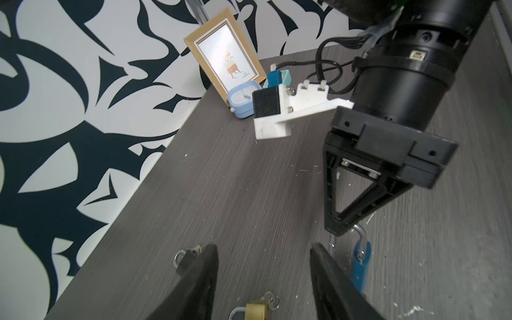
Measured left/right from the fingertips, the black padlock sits 13.3 cm to the left.
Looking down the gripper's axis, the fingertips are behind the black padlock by 13.1 cm.
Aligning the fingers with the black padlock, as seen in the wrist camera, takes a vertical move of 20.5 cm down.
